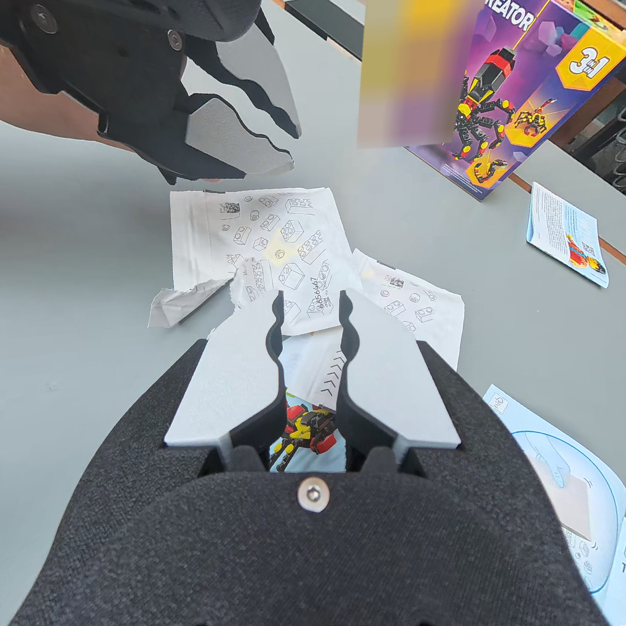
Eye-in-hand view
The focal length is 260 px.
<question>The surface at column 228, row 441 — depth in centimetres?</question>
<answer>~6.2 centimetres</answer>
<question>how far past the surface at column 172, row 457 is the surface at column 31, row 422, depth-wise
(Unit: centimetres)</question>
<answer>~8.0 centimetres</answer>
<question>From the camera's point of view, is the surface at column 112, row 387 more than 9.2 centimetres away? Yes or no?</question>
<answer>Yes</answer>
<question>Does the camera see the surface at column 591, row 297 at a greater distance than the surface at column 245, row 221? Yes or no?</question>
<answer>Yes</answer>
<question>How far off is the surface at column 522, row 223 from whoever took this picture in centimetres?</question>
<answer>~32.2 centimetres</answer>
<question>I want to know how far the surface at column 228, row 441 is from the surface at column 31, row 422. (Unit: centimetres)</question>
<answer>~15.1 centimetres</answer>
